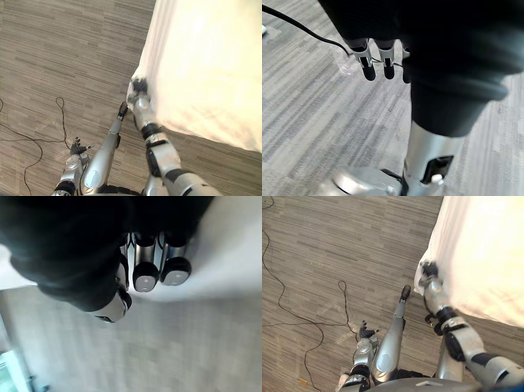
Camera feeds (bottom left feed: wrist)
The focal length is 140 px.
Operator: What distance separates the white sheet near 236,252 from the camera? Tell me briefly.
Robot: The camera is 148 millimetres from the white sheet near 236,252.
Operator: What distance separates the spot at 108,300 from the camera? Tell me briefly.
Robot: The camera is 98 millimetres from the spot at 108,300.
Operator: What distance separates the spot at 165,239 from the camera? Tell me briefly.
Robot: The camera is 99 millimetres from the spot at 165,239.
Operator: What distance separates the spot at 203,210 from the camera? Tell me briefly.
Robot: The camera is 128 millimetres from the spot at 203,210.
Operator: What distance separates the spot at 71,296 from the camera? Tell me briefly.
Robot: The camera is 82 millimetres from the spot at 71,296.
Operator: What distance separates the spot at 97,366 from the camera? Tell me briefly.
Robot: The camera is 912 millimetres from the spot at 97,366.
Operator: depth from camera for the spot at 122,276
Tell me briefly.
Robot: Close to 111 millimetres.
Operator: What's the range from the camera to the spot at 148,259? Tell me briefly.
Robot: Around 111 millimetres.
